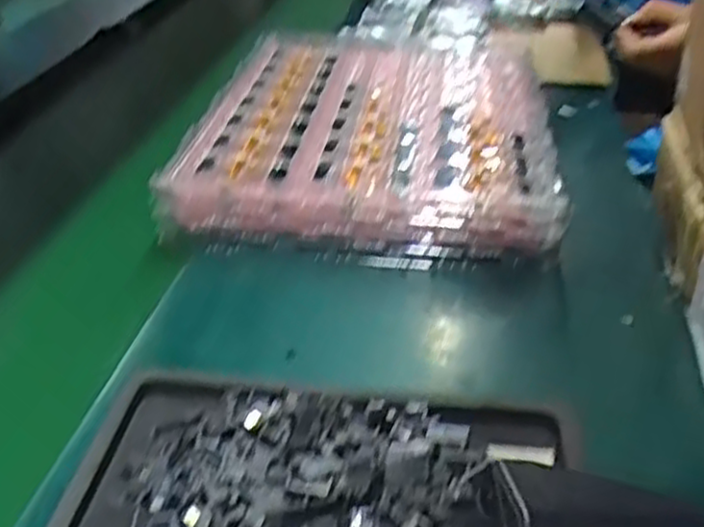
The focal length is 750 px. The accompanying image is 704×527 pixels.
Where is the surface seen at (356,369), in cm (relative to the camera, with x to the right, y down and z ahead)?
(0.3, 8.3, 58.6)

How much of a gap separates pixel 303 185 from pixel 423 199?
0.289ft

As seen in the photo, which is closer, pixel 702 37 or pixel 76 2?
pixel 702 37

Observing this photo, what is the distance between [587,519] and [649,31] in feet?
2.316

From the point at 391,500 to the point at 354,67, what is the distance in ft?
1.664

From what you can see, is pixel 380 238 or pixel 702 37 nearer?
pixel 380 238

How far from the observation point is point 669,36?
0.770 meters

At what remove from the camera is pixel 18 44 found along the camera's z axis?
1431 mm

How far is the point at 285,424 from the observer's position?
391mm

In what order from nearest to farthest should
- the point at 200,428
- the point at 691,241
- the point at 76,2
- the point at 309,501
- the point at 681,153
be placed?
the point at 309,501
the point at 200,428
the point at 691,241
the point at 681,153
the point at 76,2

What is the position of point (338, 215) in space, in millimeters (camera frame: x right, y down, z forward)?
(-10, -35, 546)

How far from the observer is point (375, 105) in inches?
27.26

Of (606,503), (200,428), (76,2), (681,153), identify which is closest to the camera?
(606,503)

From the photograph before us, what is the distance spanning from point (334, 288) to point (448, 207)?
10.5cm

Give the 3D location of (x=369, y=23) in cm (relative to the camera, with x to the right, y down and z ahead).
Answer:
(2.3, -30.6, 95.8)

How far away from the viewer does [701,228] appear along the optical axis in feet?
1.661

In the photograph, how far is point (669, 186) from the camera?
1.981ft

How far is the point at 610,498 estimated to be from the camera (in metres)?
0.230

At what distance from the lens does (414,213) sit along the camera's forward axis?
0.540m

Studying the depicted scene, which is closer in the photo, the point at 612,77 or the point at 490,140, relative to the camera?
the point at 490,140

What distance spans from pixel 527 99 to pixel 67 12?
3.392 ft

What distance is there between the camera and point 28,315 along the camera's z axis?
0.710 meters

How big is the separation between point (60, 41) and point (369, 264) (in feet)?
3.785
